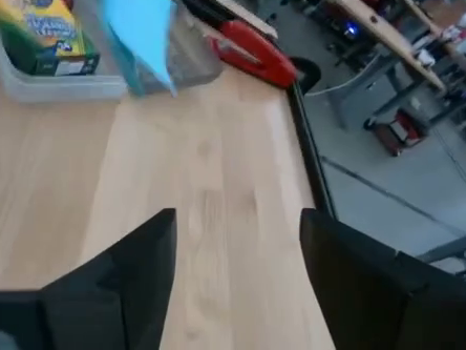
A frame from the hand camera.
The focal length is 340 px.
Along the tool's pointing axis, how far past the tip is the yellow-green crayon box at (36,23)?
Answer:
23.4 centimeters or so.
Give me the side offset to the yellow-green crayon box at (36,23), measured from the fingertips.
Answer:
About 16.4 centimeters to the left, I think.
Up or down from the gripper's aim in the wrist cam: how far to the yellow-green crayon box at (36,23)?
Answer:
6.6 centimeters up relative to the gripper axis.
